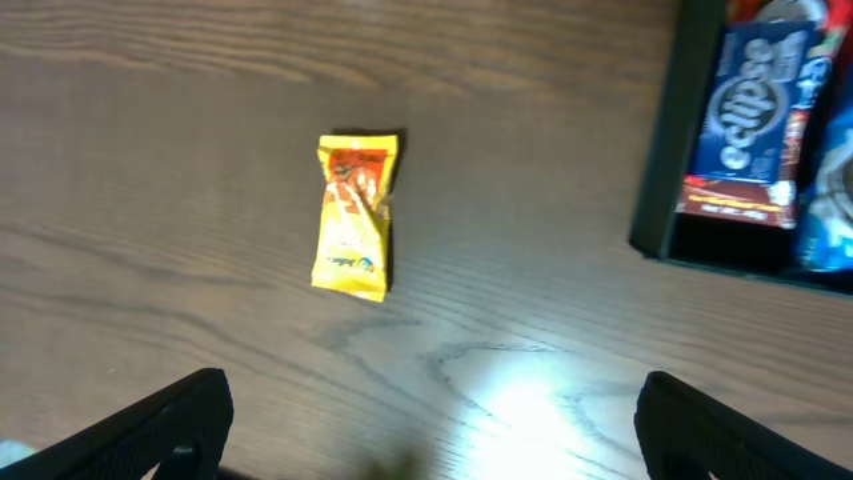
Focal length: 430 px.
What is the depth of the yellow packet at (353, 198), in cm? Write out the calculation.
Real span: about 12.3 cm
Opposite edges: (347, 292), (358, 136)
Span in the image = sqrt((358 - 347)^2 + (292 - 136)^2) = 156 px
Distance = focal length * real span / span in the image = 430 * 12.3 / 156 = 33.9 cm
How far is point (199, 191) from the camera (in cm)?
39.8
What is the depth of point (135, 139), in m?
0.412
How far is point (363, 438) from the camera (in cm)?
38.3
